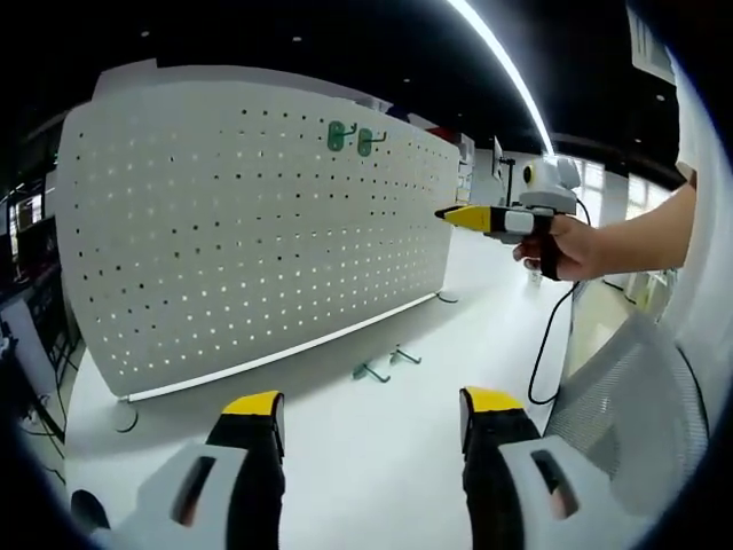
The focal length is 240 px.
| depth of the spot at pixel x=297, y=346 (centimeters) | 35.7 |
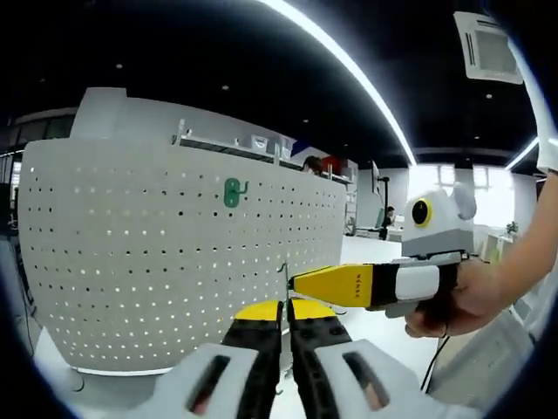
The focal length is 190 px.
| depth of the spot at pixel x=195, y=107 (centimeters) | 237.3 |
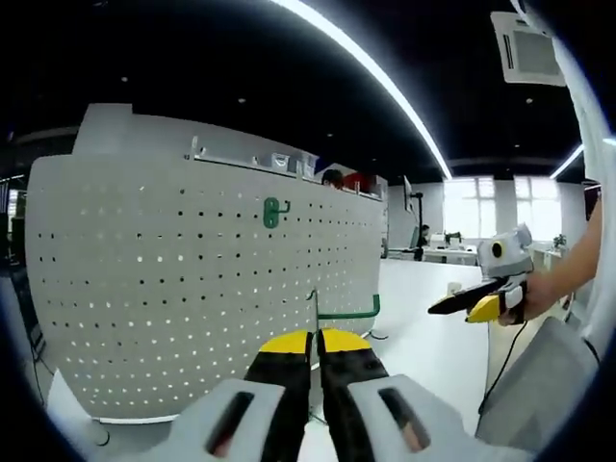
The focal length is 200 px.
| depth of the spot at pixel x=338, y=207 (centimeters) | 39.5 |
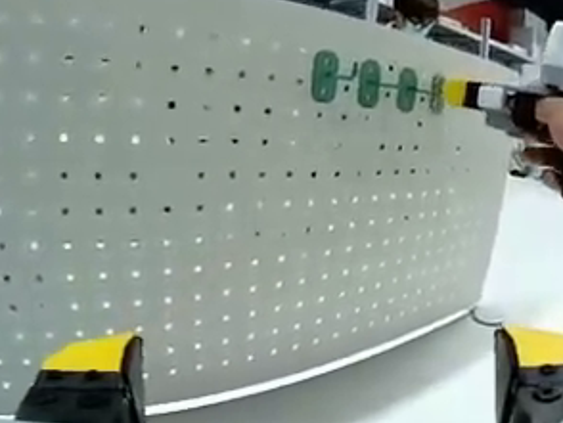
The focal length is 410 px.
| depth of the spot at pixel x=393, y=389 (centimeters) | 41.1 |
